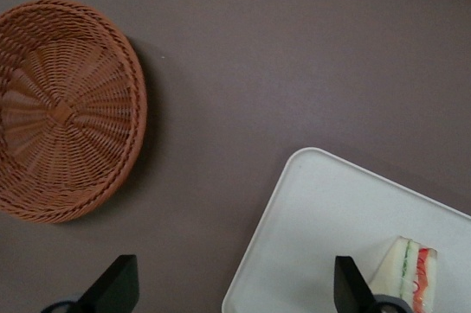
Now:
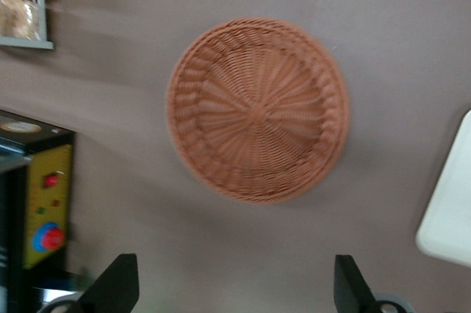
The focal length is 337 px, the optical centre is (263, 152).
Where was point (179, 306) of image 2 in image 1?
out of view
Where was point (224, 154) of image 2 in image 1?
[19, 157]
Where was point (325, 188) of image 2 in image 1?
[127, 222]
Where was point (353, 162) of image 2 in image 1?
[163, 193]
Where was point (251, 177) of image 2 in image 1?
[39, 190]
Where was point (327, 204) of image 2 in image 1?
[126, 243]
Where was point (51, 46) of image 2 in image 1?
out of view
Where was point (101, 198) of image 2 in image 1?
out of view
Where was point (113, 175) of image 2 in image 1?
out of view
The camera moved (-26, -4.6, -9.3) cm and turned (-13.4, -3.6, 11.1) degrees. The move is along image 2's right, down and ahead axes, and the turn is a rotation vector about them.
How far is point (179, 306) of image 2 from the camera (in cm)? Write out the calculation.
In image 1: out of view, so can't triangulate
Depth by eye ≈ 71.4 cm
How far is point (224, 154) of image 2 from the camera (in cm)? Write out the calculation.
In image 1: (19, 157)
Lens distortion: small
With the camera's turn undone = (19, 157) rotated by (13.4, 3.6, -11.1) degrees = (46, 123)
Shift in x = 46 − 224 = -178 px
Pixels from centre = 46 − 263 = -217 px
Depth = (focal length × move right − pixels from centre × move ahead) ÷ shift = (337 × (-26) − (-217) × (-9.3)) ÷ (-178) = (-8762 − 2018.1) ÷ (-178) = -10780.1 ÷ (-178) = 60.6 cm
